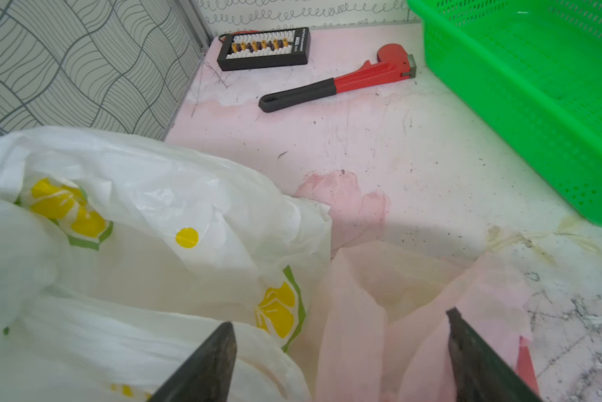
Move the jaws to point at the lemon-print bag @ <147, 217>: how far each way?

The move is 0.106m left and 0.004m up.

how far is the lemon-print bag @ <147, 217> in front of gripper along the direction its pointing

Around 0.063m to go.

